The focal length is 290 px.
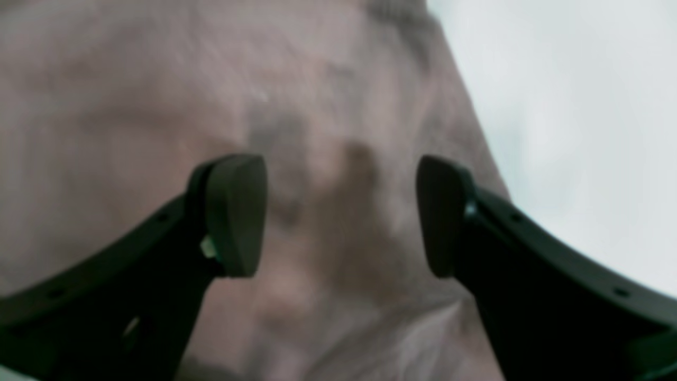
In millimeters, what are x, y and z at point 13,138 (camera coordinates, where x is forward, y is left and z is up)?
(174, 199, 32)

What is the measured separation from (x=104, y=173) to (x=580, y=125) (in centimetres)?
27.6

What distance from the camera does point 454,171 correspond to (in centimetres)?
8.3

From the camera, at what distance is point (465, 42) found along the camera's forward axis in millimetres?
167

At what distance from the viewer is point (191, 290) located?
7.9cm

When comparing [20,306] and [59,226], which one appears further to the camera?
[59,226]

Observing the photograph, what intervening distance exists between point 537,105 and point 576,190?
52mm

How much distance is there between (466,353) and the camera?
0.522ft

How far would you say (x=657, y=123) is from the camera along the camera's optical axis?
0.16 meters

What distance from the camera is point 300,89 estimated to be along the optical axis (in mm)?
168

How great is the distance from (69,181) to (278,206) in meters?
0.13

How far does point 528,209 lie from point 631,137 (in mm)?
72

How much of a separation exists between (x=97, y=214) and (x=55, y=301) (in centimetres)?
15.1

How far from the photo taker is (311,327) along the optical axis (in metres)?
0.16

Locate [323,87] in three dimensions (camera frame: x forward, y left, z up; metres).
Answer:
(0.168, 0.009, 0.060)

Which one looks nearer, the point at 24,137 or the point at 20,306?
the point at 20,306

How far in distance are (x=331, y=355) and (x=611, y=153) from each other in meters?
0.19

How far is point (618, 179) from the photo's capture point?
0.16 m

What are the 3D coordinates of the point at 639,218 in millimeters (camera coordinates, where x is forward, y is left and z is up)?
(159, -168, -15)

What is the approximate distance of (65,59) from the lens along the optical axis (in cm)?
17.3
